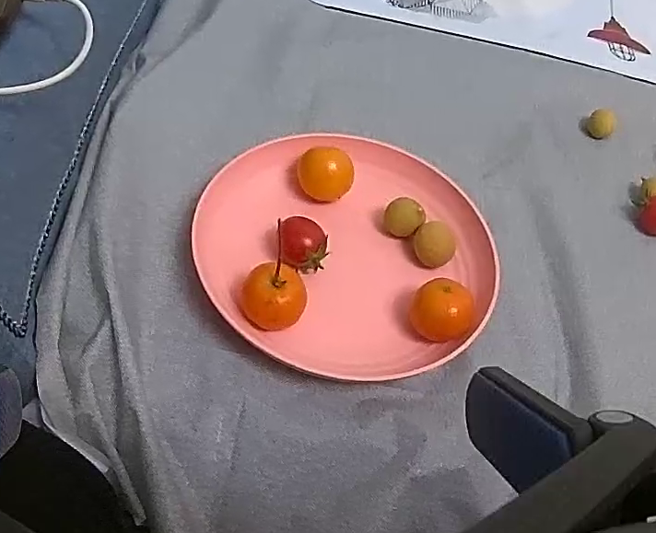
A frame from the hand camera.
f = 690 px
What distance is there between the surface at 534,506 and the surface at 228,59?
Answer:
Approximately 21.0 inches.
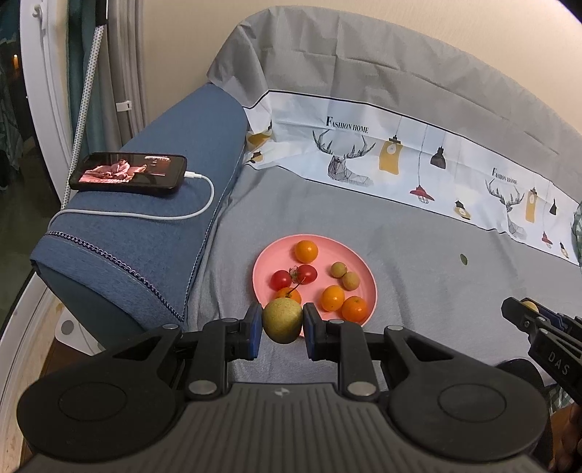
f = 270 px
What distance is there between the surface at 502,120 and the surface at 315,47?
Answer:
Approximately 26.1 inches.
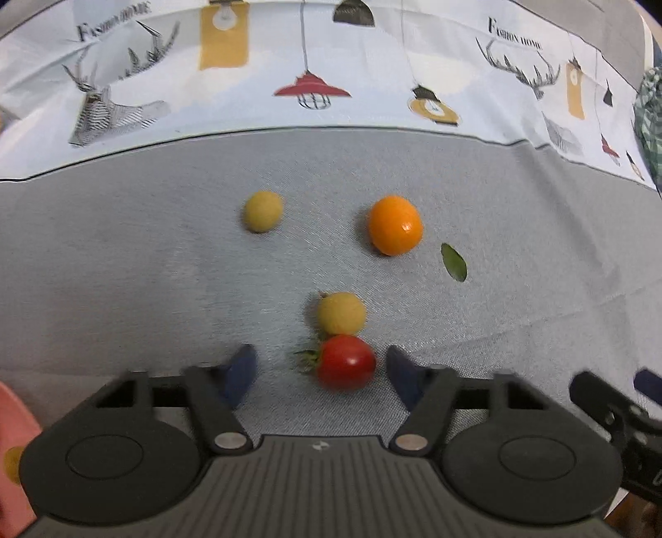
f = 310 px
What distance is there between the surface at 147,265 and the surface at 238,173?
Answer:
Approximately 3.9 inches.
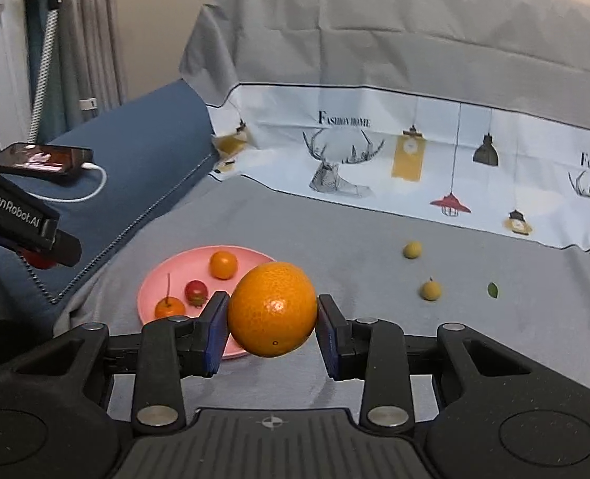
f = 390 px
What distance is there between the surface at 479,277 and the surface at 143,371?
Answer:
Approximately 22.3 inches.
